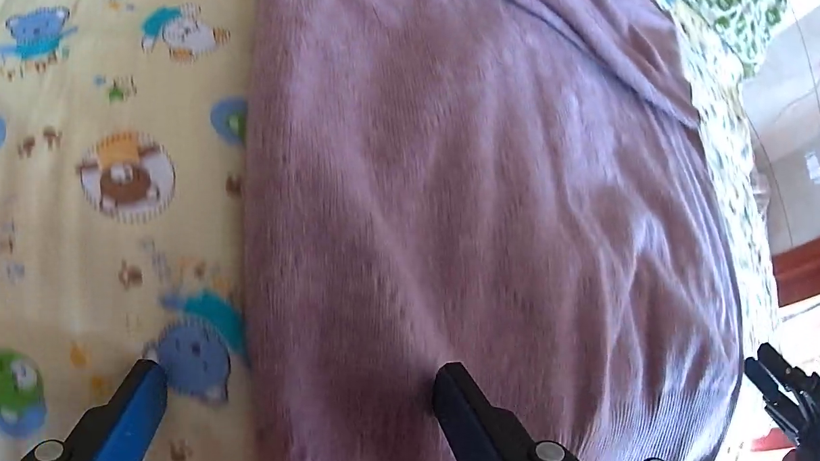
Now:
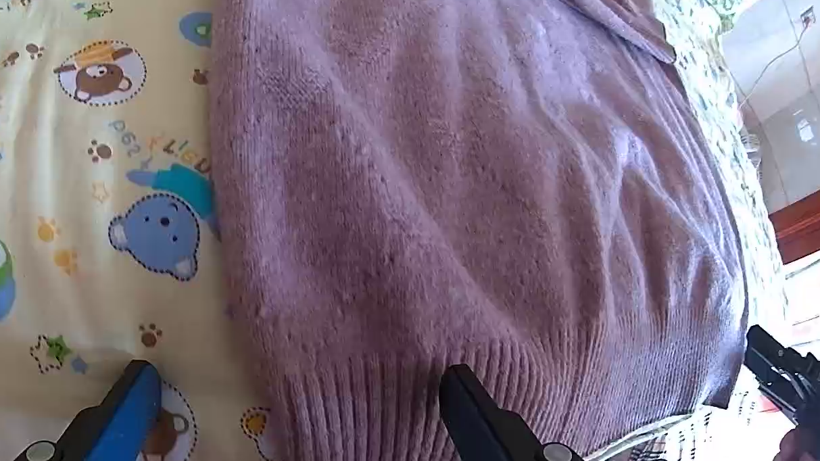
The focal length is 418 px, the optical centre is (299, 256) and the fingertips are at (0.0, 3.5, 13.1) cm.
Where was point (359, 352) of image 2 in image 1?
out of view
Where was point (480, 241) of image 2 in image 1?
[494, 363]
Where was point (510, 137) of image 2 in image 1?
[536, 254]
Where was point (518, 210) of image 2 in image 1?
[533, 331]
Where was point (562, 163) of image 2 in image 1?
[581, 276]
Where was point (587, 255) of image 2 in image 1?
[592, 366]
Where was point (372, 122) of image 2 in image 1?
[406, 251]
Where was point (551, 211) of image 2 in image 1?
[565, 329]
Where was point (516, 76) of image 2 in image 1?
[548, 169]
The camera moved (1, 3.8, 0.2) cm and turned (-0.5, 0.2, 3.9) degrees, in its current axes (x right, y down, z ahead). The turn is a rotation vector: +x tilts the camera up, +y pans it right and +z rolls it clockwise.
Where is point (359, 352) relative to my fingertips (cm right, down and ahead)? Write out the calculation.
In image 1: out of view, so can't triangulate
Estimated depth ≈ 11.3 cm
Right of the camera = (x − centre x) × depth / focal length = (359 − 299) × 11.3 / 418 = 1.6 cm
Down from the camera = (y − centre y) × depth / focal length = (352 − 256) × 11.3 / 418 = 2.6 cm
From the fingertips = (right, down, depth) − fingertips = (1.6, 2.6, 11.3) − (0.0, 3.5, 13.1) = (1.6, -0.9, -1.8) cm
If I closed now, would that point be between the fingertips? maybe
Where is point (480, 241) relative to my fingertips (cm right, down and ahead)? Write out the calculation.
In image 1: (494, 363)
Lens distortion: too large to triangulate
Estimated depth ≈ 13.8 cm
Right of the camera ≈ 6.4 cm
Down from the camera ≈ -0.5 cm
From the fingertips = (right, down, depth) − fingertips = (6.4, -0.5, 13.8) − (0.0, 3.5, 13.1) = (6.4, -4.0, 0.7) cm
If I closed now, would that point be between the fingertips? no
